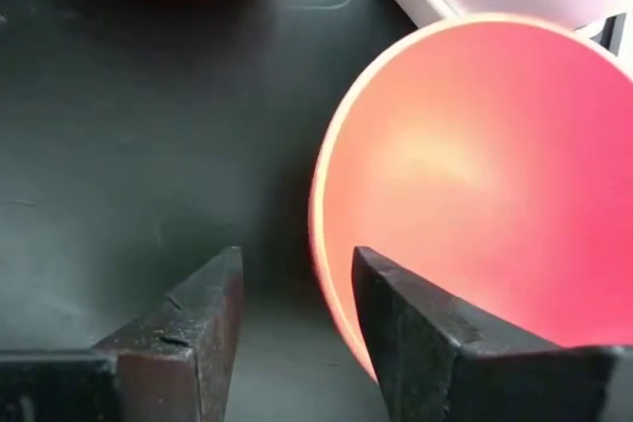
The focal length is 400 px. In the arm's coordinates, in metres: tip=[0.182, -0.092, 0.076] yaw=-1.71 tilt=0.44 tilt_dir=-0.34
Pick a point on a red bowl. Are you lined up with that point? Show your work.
Red bowl: at (492, 191)
Spot straight below the gripper: (305, 268)
Gap right in the picture ≈ 0.102 m
Gap up in the picture ≈ 0.029 m
Picture right, in the arm's axes = (cos(yaw), sin(yaw)) = (cos(-1.71), sin(-1.71)) = (-0.139, -0.990)
Picture up, in the arm's axes = (-sin(yaw), cos(yaw)) = (0.990, -0.139)
Move = gap right * picture right + gap up * picture up = 0.102 * (-0.139, -0.990) + 0.029 * (0.990, -0.139) = (0.015, -0.105) m
Target = tip + move = (0.182, -0.092) + (0.015, -0.105) = (0.197, -0.197) m
Length of the move = sqrt(0.015^2 + (-0.105)^2) = 0.106 m
Lined up (within 0.02 m)? 0.106 >= 0.02, so no
